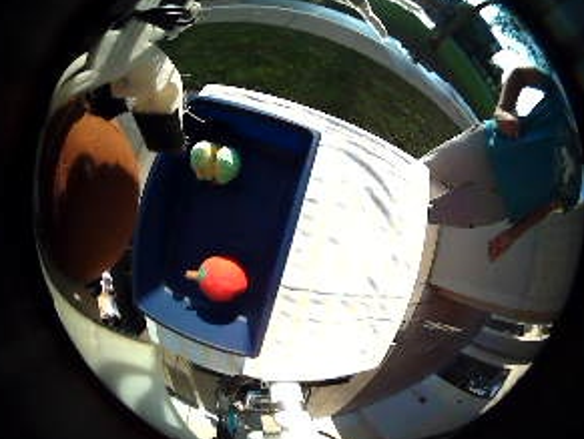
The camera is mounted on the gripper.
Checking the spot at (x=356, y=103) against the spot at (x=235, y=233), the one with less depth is the spot at (x=235, y=233).
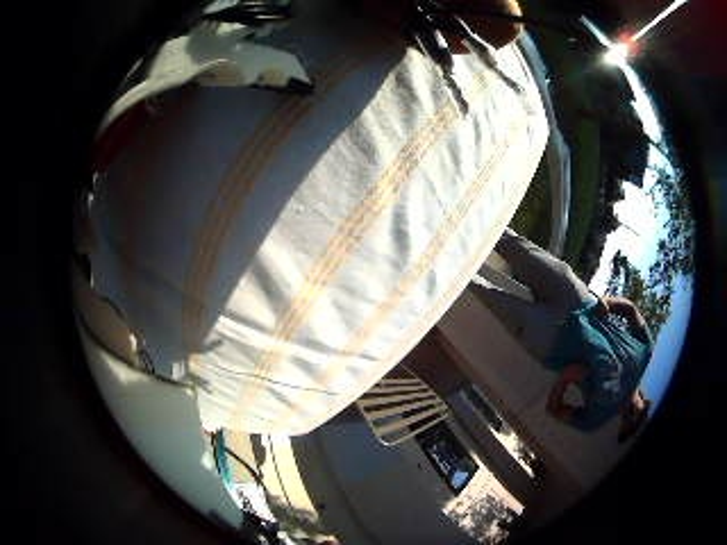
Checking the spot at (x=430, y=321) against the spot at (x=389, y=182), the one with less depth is the spot at (x=389, y=182).
